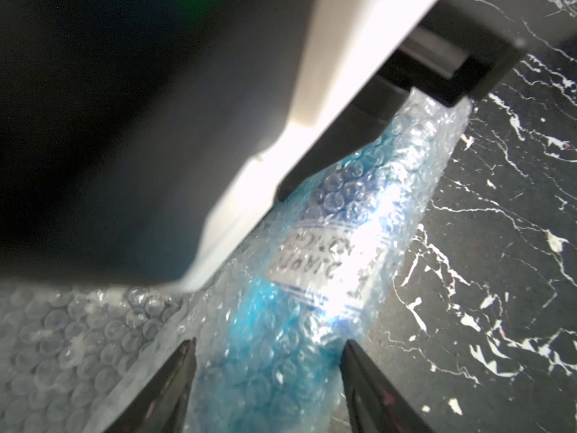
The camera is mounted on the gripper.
For alignment with the bubble wrap at (293, 296), how should the TCP move across and up or down in its own frame (inches)? Count left and down as positive.
Answer: (-0.3, -0.9)
For this image, determine the depth of the bubble wrap at (293, 296). (in inches)
Answer: 3.4
